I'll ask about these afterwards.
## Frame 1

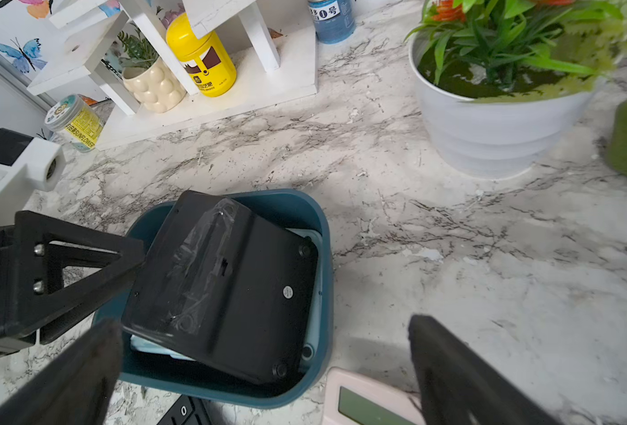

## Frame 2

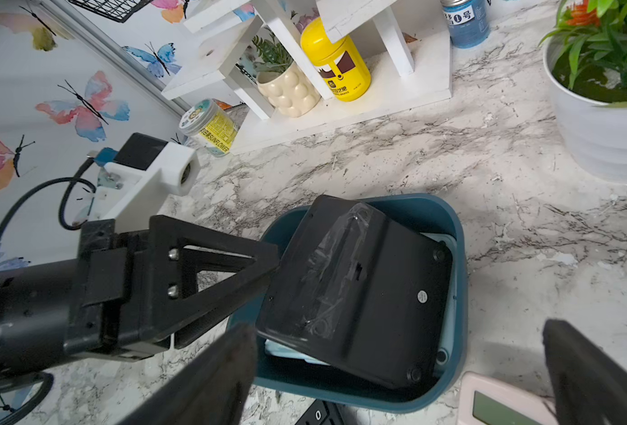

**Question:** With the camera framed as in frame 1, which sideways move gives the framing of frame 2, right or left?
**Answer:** left

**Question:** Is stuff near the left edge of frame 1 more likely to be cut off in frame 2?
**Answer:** no

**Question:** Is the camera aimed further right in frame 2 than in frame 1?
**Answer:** no

